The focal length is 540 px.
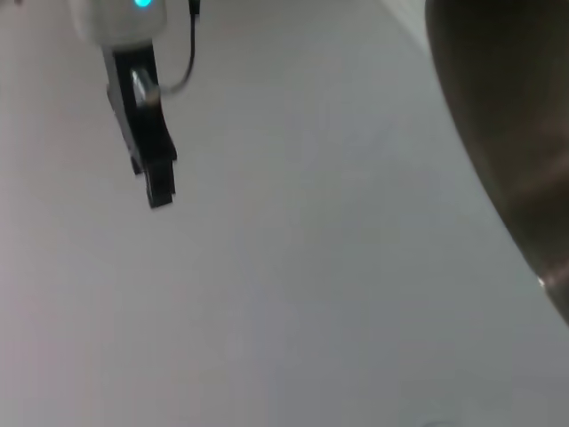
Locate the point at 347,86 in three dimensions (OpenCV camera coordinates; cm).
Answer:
(6.1, -11.5, 48.5)

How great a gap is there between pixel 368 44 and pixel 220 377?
0.318 metres

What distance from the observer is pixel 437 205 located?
458 mm

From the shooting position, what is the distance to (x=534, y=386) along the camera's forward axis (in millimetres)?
427

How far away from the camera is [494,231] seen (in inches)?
17.90

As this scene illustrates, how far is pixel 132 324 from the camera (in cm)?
42.8

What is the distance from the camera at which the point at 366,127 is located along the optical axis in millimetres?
475

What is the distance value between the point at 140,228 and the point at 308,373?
0.179 m

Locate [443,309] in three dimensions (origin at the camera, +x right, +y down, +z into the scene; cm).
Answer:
(13.2, 7.5, 43.8)

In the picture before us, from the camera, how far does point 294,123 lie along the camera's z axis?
0.475 m

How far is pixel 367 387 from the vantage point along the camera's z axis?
422 millimetres

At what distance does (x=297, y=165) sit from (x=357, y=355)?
164mm

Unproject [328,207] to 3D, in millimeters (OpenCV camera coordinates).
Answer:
(42, -7, 455)

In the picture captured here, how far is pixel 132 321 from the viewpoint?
0.429 m

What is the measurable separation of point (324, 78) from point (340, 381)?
260 mm

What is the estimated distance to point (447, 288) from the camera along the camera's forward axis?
0.442m

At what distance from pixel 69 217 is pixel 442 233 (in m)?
0.309

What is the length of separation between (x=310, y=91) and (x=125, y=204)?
0.189 m
